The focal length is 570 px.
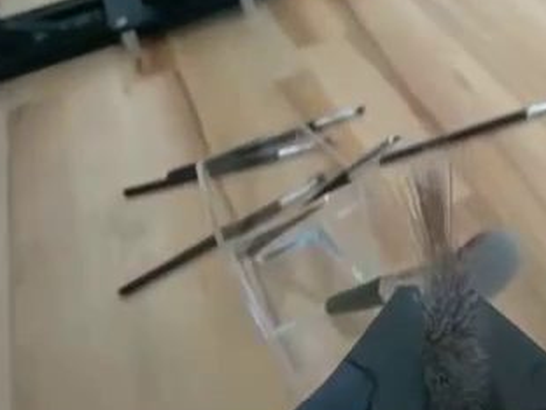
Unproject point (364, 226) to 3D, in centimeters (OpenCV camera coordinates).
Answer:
(5.4, 1.3, 33.0)

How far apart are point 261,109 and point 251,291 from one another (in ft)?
0.515

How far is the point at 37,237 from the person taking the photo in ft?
1.273

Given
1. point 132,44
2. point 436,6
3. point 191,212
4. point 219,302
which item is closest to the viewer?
point 219,302

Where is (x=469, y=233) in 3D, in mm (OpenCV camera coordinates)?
(112, 16, 309)

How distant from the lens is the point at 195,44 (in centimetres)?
50.0

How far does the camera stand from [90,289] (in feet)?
1.144

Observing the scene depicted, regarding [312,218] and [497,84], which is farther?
[497,84]

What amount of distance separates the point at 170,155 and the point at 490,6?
0.925ft

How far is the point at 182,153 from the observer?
1.345 ft

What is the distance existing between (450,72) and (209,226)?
0.206 metres

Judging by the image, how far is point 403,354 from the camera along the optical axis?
7.4 cm

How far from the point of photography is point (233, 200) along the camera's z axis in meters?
0.369

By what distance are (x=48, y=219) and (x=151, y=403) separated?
0.530ft

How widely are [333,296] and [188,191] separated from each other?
13.1 centimetres

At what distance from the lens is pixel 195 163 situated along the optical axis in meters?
0.398

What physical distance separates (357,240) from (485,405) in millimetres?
258

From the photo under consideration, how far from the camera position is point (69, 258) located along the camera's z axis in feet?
1.210

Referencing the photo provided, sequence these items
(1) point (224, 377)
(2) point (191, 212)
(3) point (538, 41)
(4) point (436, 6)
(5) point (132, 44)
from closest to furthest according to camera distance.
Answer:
(1) point (224, 377) → (2) point (191, 212) → (3) point (538, 41) → (4) point (436, 6) → (5) point (132, 44)

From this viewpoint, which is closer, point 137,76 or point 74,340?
point 74,340

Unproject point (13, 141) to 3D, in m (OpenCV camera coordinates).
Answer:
(-0.189, -0.047, 0.464)

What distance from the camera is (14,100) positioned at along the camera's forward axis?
501mm

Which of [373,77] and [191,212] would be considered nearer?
[191,212]
